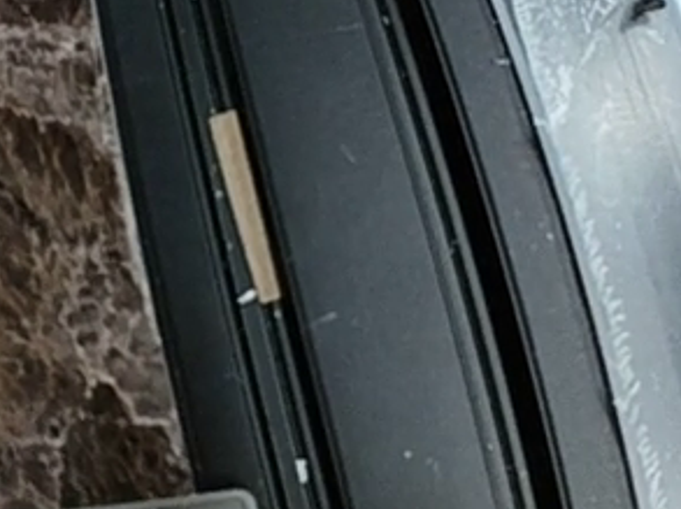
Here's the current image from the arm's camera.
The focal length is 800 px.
What distance separates the surface at <226, 305> from the camera, in cm? A rough figure will do. Return JSON. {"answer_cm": 11}
Depth estimate for the surface at <403, 461>, please. Use cm. A rough figure will do. Return JSON. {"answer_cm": 11}
Please report the distance between the lens and the surface at <619, 472>. Use cm. A rough figure will do. Return JSON. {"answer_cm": 11}
Please tell me the depth of the surface at <328, 189> as seen from the camera. Use cm. A rough figure will do. Return JSON. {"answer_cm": 11}
In this picture, how far from the camera is the surface at <542, 249>, in cm? A rough figure will do. Return JSON. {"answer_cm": 11}
Depth reading at the surface at <5, 84>, in cm? A rough figure will do. Return JSON. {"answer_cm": 11}
what's the real distance the surface at <542, 249> to the surface at <328, 189>
Use cm. A rough figure will do. Return JSON. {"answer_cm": 3}
Now find how far the surface at <619, 472> is from the surface at <512, 426>. Use cm. A rough figure will do. Return JSON. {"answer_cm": 2}
